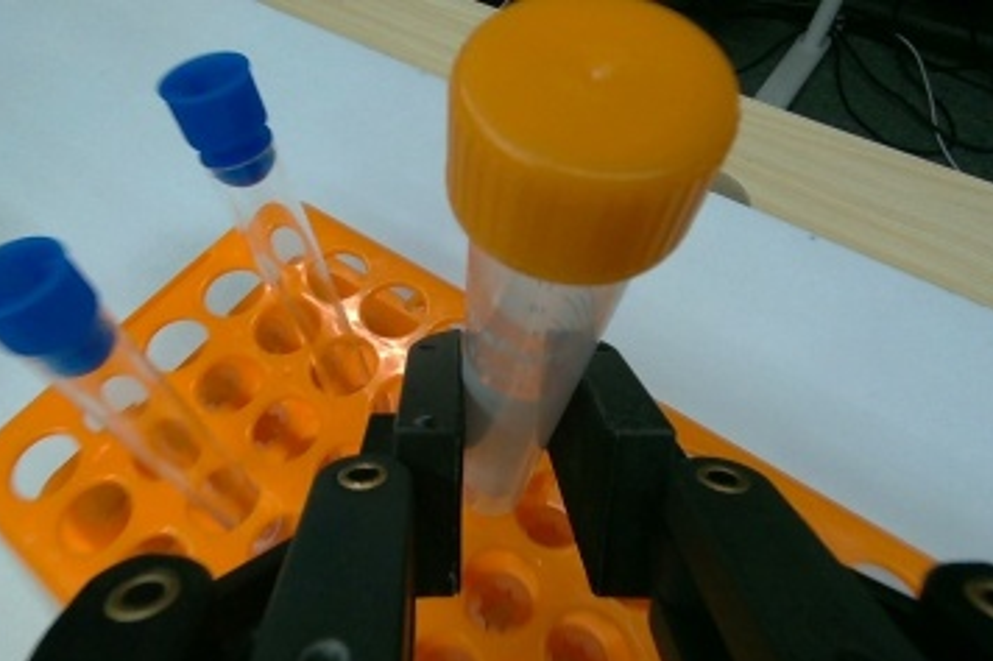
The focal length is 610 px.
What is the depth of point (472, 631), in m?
0.130
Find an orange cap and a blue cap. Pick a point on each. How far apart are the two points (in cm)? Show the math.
Orange cap: at (578, 129), depth: about 4.0 cm
Blue cap: at (20, 291), depth: about 8.7 cm
Offset in the image plane: about 7.0 cm
Depth offset = 8.7 - 4.0 = 4.7 cm
Straight-line distance = sqrt(offset in the image plane^2 + depth offset^2) = sqrt(7.0^2 + 4.7^2) = 8.4 cm
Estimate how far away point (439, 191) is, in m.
0.265
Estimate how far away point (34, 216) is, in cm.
27.4
